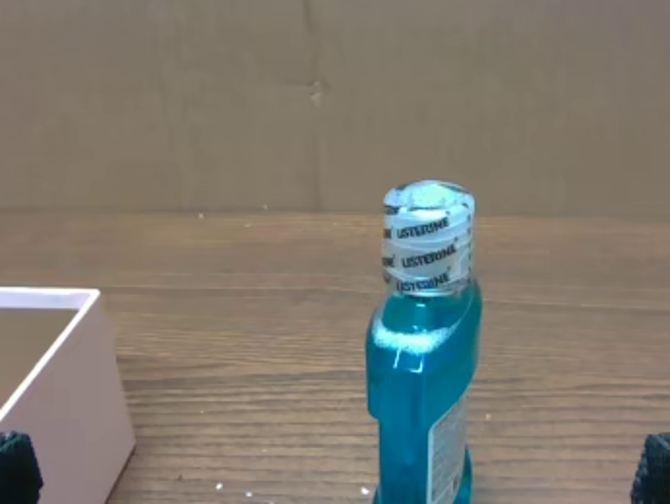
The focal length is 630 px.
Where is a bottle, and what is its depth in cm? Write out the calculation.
Pixel: (425, 318)
Opposite edges: (368, 382), (466, 388)
Size in pixels = √((466 - 368)² + (388 - 382)²) = 98 px
Real size ≈ 3.5 cm
Distance = focal length × real size / size in pixels = 630 × 3.5 / 98 = 22.5 cm
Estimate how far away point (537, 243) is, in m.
0.558
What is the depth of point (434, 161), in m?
0.600
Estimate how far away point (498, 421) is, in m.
0.362
